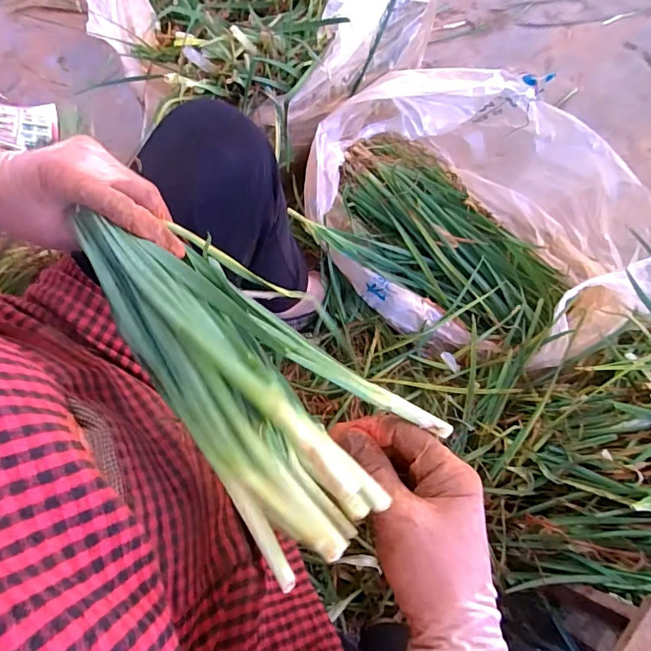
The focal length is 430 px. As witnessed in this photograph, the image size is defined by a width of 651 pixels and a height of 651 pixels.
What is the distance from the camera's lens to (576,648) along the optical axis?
67.6 cm

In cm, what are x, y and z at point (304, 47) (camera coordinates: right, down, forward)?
(-3.0, -38.0, 58.9)

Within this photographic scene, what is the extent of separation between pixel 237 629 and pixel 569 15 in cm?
144.7

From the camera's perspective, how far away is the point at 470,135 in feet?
2.743

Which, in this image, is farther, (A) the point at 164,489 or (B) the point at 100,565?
(A) the point at 164,489

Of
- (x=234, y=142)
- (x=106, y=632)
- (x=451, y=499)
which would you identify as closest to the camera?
(x=106, y=632)

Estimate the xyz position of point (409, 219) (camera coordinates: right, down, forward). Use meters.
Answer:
(0.141, -0.183, 0.750)

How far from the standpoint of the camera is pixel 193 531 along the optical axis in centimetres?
28.2

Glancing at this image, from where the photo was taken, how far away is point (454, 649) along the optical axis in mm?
202

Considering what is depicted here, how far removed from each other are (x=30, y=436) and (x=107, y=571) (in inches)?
2.66

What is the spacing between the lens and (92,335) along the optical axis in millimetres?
367

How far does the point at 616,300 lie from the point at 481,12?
0.817 metres

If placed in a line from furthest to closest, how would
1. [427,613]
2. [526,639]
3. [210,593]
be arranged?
[526,639] → [210,593] → [427,613]

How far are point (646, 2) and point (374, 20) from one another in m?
0.992

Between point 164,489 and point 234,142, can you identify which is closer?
point 164,489

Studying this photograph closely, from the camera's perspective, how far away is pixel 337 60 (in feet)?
1.991

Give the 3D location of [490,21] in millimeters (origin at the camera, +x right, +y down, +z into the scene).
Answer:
(404, -753, 1095)

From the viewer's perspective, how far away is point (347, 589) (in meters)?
0.626

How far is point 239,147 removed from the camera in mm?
430

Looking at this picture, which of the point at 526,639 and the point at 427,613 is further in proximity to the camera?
the point at 526,639

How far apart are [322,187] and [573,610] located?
2.195 ft

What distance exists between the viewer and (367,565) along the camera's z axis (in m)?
0.598

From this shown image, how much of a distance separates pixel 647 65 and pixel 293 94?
996 mm
